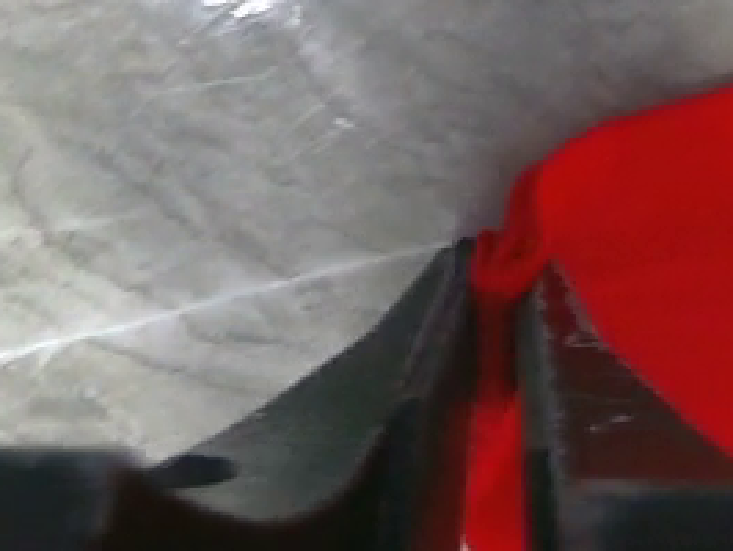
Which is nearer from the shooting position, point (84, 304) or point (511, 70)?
point (511, 70)

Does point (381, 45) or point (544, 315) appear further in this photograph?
point (381, 45)

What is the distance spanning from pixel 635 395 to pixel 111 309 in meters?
0.090

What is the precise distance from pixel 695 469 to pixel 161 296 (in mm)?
97

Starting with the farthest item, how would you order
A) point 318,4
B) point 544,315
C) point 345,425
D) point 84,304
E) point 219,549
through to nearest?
point 84,304 > point 318,4 > point 544,315 > point 345,425 > point 219,549

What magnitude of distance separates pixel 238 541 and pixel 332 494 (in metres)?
0.025

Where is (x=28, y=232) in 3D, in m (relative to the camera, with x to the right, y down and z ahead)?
(-0.045, -0.006, 0.156)

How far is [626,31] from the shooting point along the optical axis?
0.437ft

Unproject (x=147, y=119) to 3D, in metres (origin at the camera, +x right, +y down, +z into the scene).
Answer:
(-0.028, -0.021, 0.146)

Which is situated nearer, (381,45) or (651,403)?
(651,403)

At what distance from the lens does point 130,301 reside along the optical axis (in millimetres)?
160

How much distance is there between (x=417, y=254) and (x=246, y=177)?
26 mm

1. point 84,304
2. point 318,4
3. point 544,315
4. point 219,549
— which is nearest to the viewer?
point 219,549

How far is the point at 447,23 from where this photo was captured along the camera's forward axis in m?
0.135

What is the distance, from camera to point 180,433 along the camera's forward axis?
0.172 metres

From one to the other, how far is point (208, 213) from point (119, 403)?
0.116ft

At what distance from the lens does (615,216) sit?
0.147 meters

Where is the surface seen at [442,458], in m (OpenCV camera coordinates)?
(0.009, 0.020, 0.121)

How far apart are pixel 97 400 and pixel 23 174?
0.037 m

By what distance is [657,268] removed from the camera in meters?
0.150

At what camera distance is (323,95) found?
0.465 feet

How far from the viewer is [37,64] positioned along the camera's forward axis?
0.143m

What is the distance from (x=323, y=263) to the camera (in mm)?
154
